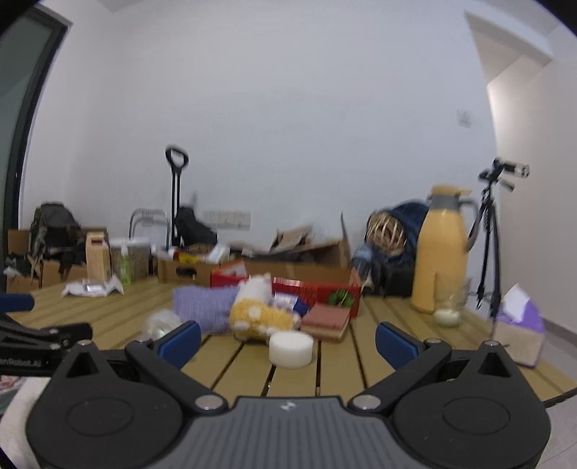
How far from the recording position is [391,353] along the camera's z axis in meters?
0.115

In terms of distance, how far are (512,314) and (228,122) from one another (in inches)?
56.96

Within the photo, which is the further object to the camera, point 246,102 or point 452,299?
point 246,102

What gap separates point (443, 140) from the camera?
115.8 cm

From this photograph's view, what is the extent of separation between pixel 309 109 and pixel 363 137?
0.313m

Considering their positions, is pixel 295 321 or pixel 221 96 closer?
pixel 295 321

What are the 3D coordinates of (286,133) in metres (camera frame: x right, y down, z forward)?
(-0.018, -0.647, 1.257)

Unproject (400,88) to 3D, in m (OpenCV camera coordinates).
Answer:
(0.605, -0.940, 1.149)

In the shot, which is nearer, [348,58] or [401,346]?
[401,346]

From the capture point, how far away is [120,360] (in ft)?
0.246

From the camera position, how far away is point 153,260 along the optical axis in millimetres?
838

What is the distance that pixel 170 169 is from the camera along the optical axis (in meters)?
1.348

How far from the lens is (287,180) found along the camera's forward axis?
4.217 feet

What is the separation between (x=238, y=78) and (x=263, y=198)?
737 millimetres

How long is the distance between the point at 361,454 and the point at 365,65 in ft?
5.341

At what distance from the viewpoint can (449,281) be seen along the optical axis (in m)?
0.478

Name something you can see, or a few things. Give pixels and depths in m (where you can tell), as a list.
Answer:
- white sponge [291, 348]: 0.336 m
- alpaca [258, 314]: 0.397 m
- purple tissue box [519, 332]

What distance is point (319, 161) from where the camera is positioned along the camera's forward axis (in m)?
1.256
